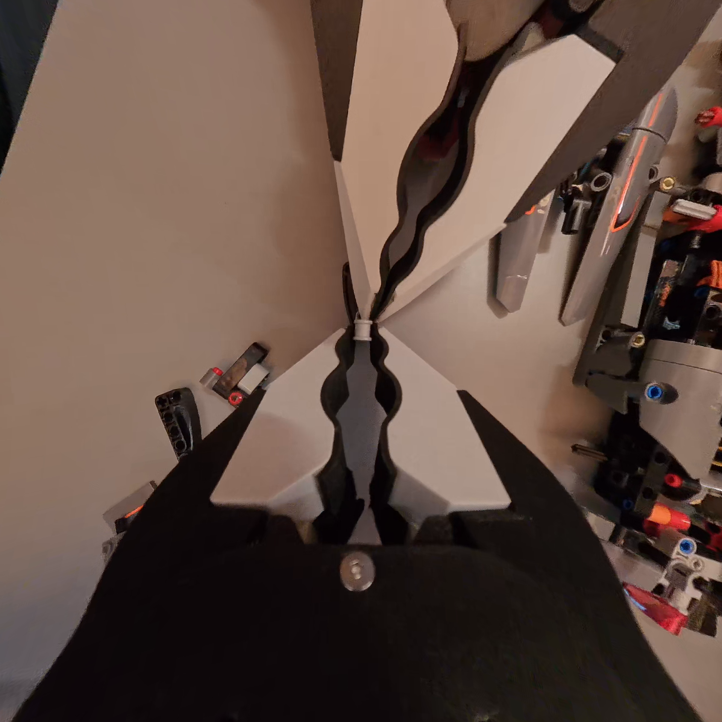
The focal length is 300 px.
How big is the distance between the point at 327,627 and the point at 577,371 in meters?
0.162

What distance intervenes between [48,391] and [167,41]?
0.193m

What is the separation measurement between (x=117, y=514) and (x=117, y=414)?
5.3 cm

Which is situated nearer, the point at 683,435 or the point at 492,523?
the point at 492,523

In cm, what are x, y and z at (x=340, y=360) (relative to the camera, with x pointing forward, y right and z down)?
(10.8, -0.7, 0.0)

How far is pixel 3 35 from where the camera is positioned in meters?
0.201

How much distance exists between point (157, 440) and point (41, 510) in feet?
0.251

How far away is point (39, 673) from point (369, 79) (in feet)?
1.048

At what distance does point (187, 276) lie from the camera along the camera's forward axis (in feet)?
0.525

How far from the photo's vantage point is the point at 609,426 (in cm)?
15.6

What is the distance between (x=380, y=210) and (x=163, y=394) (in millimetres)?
137

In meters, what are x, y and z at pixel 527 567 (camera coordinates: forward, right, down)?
(0.054, 0.029, 0.036)

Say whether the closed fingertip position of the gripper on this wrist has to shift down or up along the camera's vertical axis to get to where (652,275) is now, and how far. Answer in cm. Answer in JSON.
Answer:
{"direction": "up", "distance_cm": 2.6}

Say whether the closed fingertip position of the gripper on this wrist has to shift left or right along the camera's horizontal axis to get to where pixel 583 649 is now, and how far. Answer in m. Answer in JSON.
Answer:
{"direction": "right", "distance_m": 0.030}

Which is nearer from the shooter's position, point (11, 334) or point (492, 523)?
point (492, 523)

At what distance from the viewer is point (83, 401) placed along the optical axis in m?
0.163

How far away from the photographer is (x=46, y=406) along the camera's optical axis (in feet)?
0.538

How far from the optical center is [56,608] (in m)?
0.167

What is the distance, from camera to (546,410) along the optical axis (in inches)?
6.17

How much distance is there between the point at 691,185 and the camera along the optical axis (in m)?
0.150

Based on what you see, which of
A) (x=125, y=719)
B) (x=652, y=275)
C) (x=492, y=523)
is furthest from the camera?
(x=652, y=275)

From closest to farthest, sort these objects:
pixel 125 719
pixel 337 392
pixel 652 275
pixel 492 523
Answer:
1. pixel 125 719
2. pixel 492 523
3. pixel 337 392
4. pixel 652 275

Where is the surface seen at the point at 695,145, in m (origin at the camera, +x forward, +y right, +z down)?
(0.149, 0.165, -0.106)

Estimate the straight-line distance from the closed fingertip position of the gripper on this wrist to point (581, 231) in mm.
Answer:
122

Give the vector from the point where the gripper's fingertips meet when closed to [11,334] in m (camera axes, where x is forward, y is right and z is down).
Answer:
(0.011, -0.189, 0.001)

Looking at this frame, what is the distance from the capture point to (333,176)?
15.6 cm
